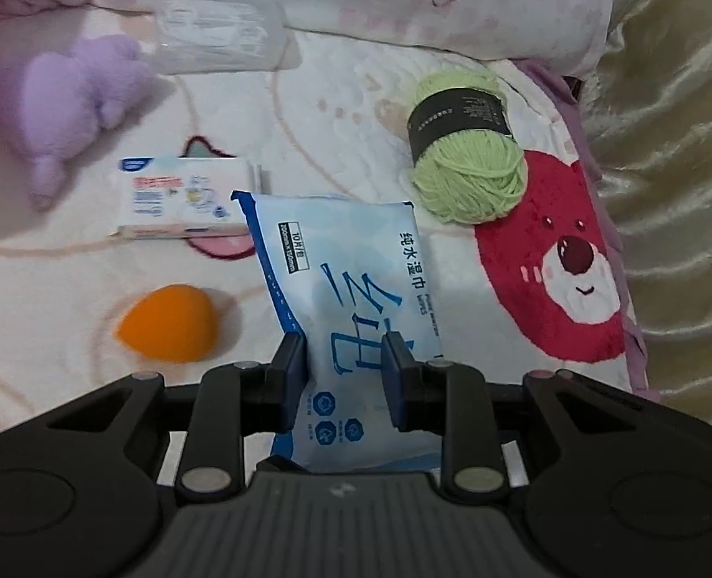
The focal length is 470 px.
Input: depth from camera for the spot at (637, 166)
Output: 71.0 cm.
Input: Determine whether the spot at (250, 323) or the spot at (562, 204) is closer to the camera.
Output: The spot at (250, 323).
Input: Is the spot at (428, 171) out past 22 cm from the camera?
Output: Yes.
Input: How far off is the spot at (429, 136) from whoever took this picture?
Output: 31.5 cm.
Input: What's the distance from my viewpoint to the spot at (38, 274)?
Output: 21.4 cm.
Input: What's the range from the camera to the spot at (7, 348)?
Output: 19.2 cm.
Input: Please give distance of the spot at (428, 171) from the spot at (429, 136).
Output: 2.6 cm.
